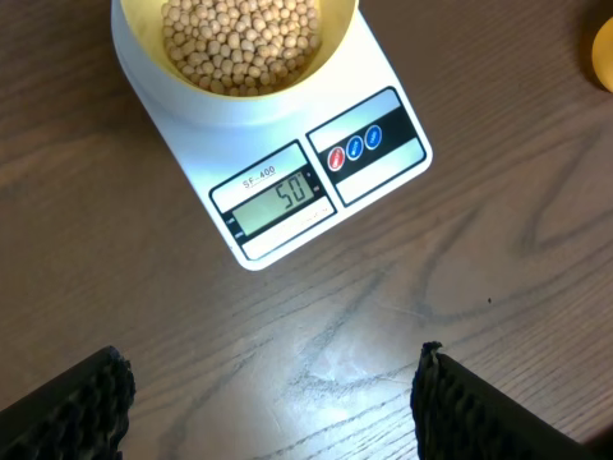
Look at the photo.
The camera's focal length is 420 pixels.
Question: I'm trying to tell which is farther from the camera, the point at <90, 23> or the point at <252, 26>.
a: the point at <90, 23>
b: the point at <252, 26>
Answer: a

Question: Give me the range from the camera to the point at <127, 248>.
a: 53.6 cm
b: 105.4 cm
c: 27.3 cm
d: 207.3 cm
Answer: c

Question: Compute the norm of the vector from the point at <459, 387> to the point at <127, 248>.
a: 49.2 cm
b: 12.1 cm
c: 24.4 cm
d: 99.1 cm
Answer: c

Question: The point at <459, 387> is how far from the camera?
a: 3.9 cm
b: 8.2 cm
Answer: b

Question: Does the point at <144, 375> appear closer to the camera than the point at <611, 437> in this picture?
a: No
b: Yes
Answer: b

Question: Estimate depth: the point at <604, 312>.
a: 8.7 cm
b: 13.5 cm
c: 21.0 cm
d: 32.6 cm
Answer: d

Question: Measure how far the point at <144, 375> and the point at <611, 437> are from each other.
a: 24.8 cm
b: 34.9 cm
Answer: b

